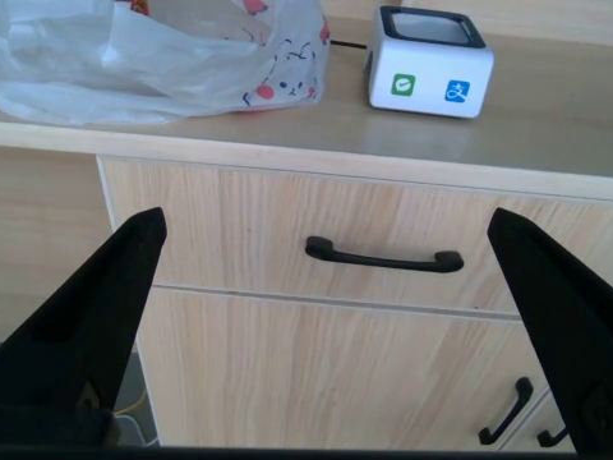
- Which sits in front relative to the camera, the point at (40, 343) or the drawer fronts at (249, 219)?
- The point at (40, 343)
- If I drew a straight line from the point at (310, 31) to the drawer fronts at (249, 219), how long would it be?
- 6.1 inches
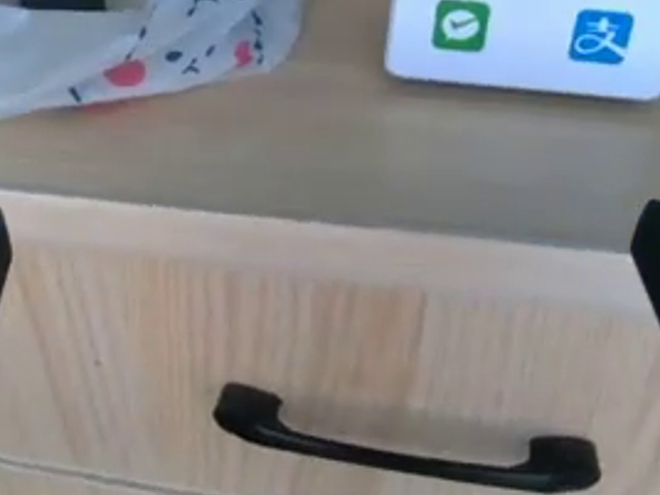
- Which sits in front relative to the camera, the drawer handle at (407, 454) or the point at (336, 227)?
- The point at (336, 227)
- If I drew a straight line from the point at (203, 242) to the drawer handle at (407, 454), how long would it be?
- 4.6 inches
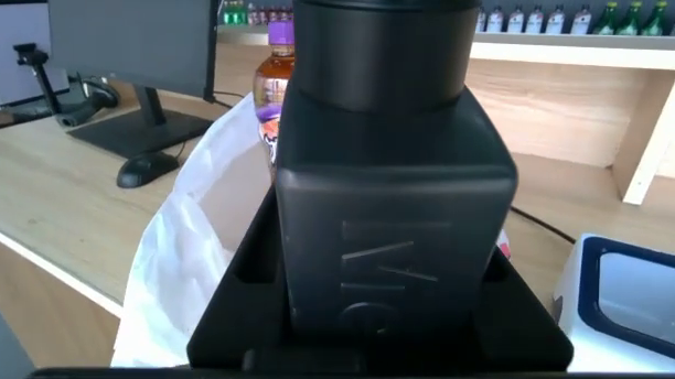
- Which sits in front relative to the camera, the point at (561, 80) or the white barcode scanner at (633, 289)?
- The white barcode scanner at (633, 289)
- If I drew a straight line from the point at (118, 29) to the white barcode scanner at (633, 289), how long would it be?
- 28.8 inches
